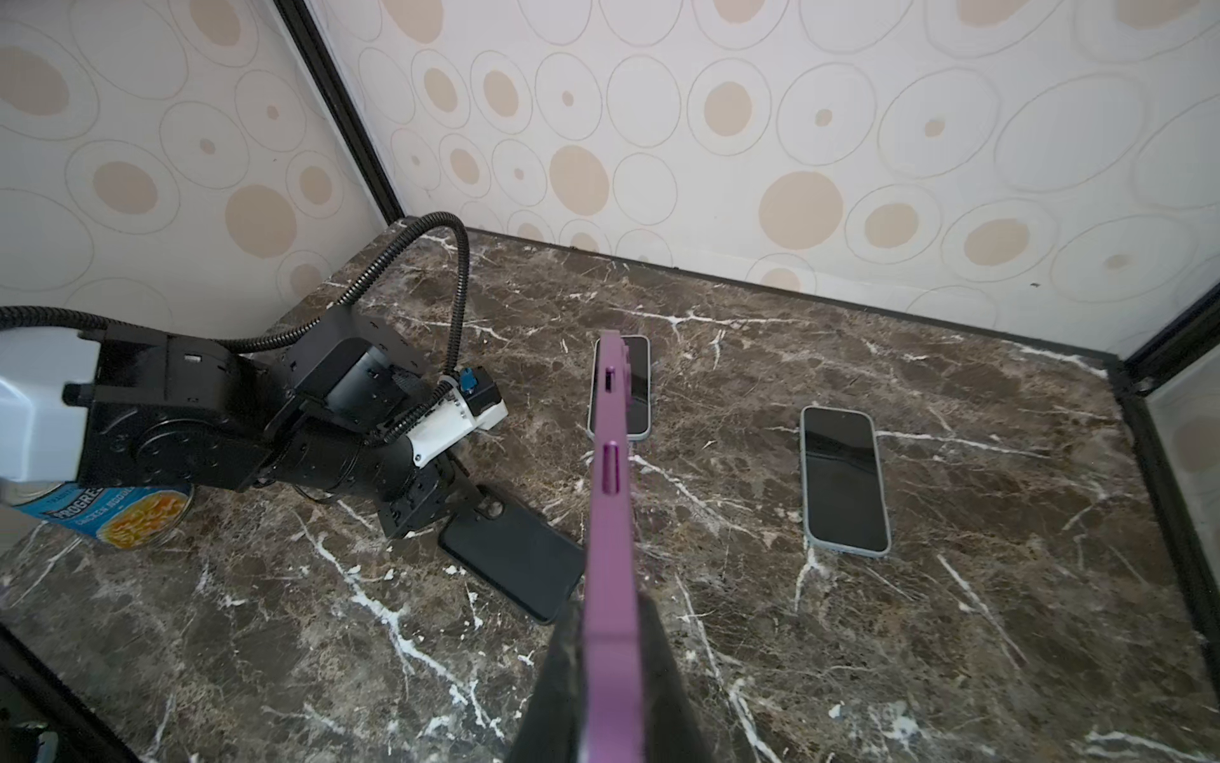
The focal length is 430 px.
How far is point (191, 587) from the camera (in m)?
0.434
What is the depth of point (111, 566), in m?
0.457
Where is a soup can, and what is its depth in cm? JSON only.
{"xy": [129, 517], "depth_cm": 44.0}
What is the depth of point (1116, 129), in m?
0.401
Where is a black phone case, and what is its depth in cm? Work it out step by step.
Position in the image: (518, 554)
Edge pixels: (462, 510), (571, 592)
Span in the image = sqrt((571 - 462)**2 + (592 - 510)**2) = 136 px
Real span ~ 14.3 cm
Distance = focal length * real span / span in the image = 430 * 14.3 / 136 = 45.2 cm
